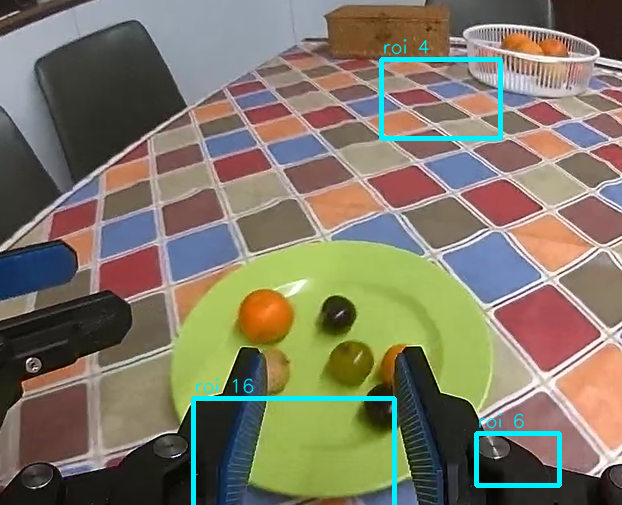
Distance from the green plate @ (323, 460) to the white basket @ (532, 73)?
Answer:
0.701 metres.
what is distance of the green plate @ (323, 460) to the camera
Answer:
0.247 metres.
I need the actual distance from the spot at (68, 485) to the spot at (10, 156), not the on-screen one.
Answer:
0.945 metres.
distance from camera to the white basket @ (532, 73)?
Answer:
0.670 metres.
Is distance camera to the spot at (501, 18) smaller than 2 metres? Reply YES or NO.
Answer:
YES.
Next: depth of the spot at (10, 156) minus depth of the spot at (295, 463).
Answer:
0.535 metres.
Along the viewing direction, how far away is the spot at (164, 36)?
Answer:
1.273 metres.
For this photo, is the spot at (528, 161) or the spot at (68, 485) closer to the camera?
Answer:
The spot at (68, 485).
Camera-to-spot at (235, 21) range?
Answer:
1.556 metres.
